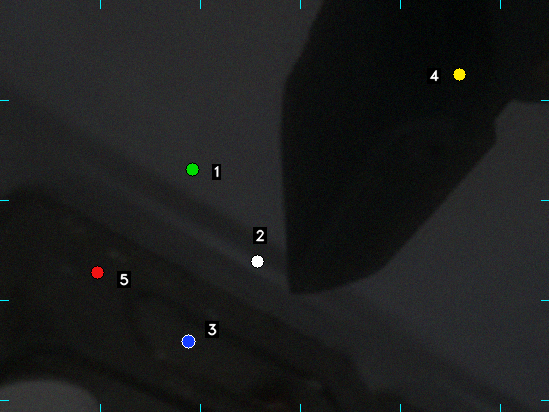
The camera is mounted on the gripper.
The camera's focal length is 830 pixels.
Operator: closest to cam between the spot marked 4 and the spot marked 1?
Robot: The spot marked 4 is closest.
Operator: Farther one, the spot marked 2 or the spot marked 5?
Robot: Farther: the spot marked 2
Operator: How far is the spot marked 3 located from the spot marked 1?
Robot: It's about 67 mm.
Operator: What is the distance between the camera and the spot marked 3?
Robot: Around 291 mm.
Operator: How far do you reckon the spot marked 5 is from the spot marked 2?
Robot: roughly 71 mm
